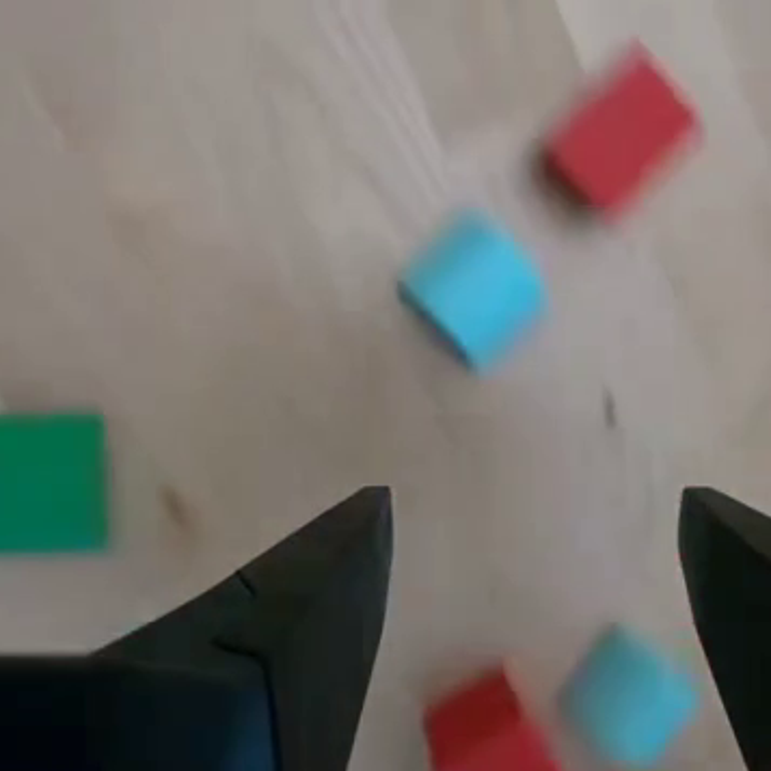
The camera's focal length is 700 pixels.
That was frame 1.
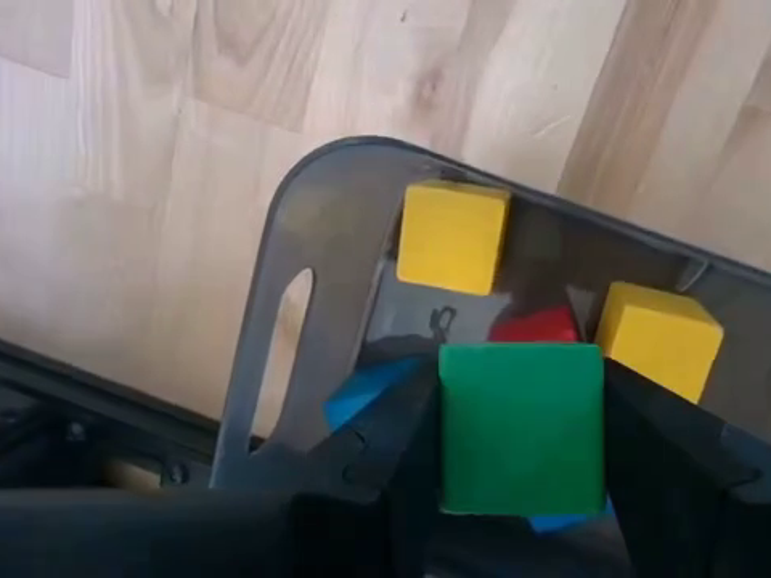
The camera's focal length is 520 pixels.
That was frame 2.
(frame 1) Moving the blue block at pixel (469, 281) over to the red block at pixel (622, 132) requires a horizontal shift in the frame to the right.
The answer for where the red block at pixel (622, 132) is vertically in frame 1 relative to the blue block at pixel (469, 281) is up.
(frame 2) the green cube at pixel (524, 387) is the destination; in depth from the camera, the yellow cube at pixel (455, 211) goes closer
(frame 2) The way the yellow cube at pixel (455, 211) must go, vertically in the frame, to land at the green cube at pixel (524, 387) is down.
